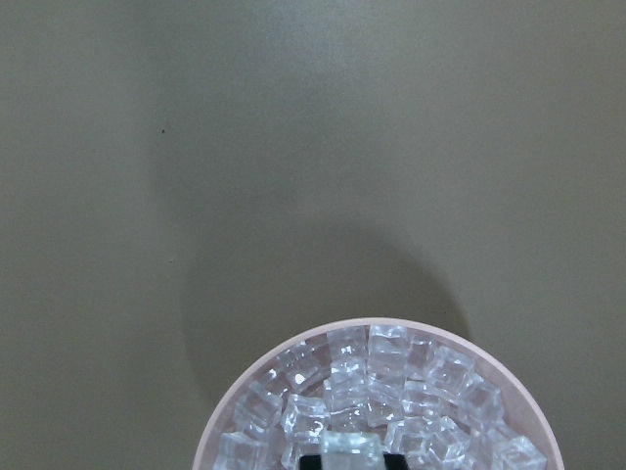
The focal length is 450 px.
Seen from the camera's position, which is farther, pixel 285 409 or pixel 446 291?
pixel 446 291

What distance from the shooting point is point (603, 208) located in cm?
32.8

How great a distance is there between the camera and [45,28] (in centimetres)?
33.8

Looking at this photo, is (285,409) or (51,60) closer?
(285,409)

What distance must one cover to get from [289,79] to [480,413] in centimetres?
25.6

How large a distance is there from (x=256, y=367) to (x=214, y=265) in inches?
4.60

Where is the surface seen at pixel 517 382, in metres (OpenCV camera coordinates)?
(0.106, 0.077, 0.235)

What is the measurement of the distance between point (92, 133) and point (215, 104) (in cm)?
9.5

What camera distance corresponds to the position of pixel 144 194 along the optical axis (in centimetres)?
33.7

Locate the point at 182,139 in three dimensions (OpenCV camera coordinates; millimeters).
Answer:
(-98, -70, 336)

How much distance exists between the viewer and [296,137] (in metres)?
0.333

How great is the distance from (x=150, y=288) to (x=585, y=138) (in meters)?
0.338

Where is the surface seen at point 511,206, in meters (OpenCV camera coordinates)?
(0.143, -0.020, 0.330)

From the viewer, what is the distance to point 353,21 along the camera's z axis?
1.084ft

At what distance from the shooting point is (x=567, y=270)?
1.081 feet

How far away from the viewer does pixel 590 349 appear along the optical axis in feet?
1.082

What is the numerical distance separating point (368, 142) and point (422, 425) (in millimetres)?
195

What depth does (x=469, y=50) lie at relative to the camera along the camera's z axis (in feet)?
1.077

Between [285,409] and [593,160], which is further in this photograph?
[593,160]

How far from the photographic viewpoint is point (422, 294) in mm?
333

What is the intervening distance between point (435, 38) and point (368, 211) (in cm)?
13.4
